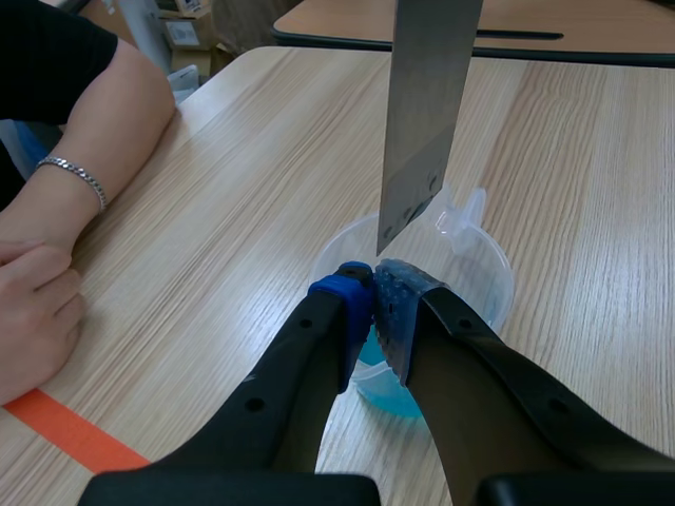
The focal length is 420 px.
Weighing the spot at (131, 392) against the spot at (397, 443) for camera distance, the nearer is the spot at (397, 443).
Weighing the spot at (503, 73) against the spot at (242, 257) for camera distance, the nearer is the spot at (242, 257).
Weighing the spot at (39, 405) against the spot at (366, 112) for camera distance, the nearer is the spot at (39, 405).
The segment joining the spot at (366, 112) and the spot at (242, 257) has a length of 22.4 centimeters.
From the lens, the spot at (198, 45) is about 188.3 centimeters away.
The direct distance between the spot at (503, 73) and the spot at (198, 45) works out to 181.9 centimeters.
